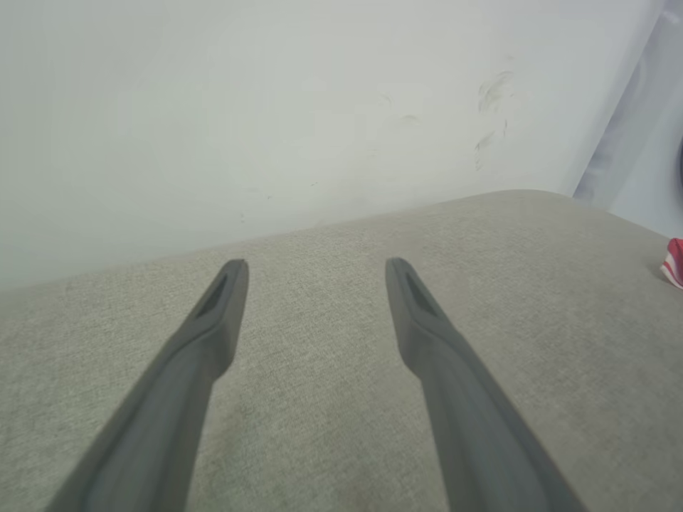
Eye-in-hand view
Estimate the distance from the camera to the point at (462, 213). Answer: In camera coordinates, the point at (462, 213) has a depth of 40.7 centimetres.
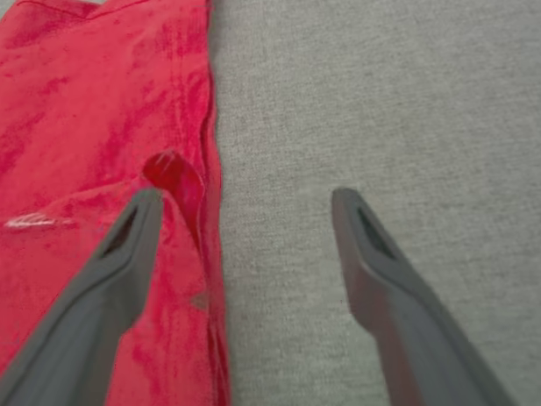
Estimate the distance from the camera to the point at (242, 165). Answer: In camera coordinates, the point at (242, 165) has a depth of 17.6 centimetres.
